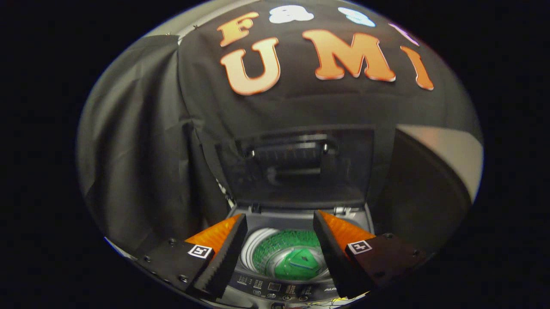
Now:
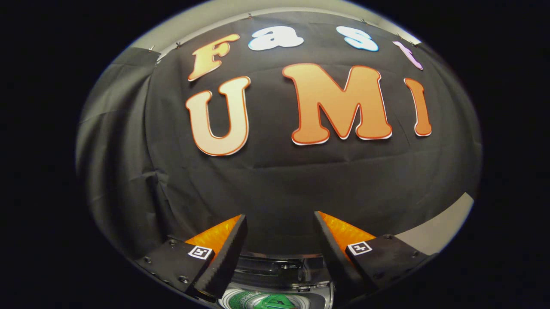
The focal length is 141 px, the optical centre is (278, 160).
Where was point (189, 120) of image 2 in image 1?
[225, 72]
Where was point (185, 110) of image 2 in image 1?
[219, 67]
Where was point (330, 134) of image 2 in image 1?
[344, 72]
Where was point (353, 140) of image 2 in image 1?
[364, 79]
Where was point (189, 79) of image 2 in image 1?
[221, 45]
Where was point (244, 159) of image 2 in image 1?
[277, 93]
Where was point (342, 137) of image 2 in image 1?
[354, 75]
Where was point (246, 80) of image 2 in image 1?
[275, 39]
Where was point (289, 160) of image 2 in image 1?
[315, 92]
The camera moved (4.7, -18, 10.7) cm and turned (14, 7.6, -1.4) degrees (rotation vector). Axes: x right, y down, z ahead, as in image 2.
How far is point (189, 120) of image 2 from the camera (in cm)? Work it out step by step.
Match in image 1: (225, 72)
Lens distortion: too large to triangulate
Estimated depth ≈ 49.5 cm
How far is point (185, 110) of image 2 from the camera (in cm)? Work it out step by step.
Match in image 1: (219, 67)
Lens distortion: too large to triangulate
Estimated depth ≈ 49.1 cm
